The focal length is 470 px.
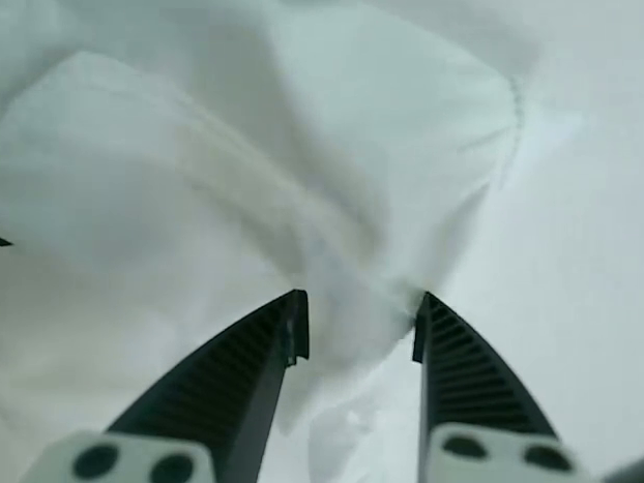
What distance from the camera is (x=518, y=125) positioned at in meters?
0.14

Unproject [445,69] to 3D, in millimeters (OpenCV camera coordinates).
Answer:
(35, -48, 130)

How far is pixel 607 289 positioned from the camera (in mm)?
157

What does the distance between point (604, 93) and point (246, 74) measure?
10.5 centimetres

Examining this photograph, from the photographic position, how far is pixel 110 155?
0.441 feet

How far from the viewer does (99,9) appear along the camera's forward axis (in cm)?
12.3

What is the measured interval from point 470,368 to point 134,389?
11.4 centimetres

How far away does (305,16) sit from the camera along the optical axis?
0.405 ft

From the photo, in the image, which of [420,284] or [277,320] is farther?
[420,284]

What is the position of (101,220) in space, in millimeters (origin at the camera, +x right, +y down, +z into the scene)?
(-65, -6, 141)

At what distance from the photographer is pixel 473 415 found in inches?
3.29

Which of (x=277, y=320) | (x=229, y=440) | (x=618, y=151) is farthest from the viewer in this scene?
(x=618, y=151)

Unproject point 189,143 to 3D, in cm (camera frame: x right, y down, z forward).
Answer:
(-3.8, -2.8, 13.4)

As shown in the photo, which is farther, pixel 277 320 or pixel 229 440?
pixel 277 320

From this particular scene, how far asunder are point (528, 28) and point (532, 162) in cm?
3.9

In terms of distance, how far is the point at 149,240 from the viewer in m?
0.14

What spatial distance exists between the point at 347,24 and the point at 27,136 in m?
0.09

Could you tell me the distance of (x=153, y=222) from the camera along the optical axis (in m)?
0.14

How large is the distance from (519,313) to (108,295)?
0.14 meters

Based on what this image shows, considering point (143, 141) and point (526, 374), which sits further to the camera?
point (526, 374)

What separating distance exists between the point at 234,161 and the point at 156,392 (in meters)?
0.07

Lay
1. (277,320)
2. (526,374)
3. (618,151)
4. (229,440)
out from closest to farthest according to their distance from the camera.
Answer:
(229,440)
(277,320)
(618,151)
(526,374)

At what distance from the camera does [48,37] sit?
124 mm
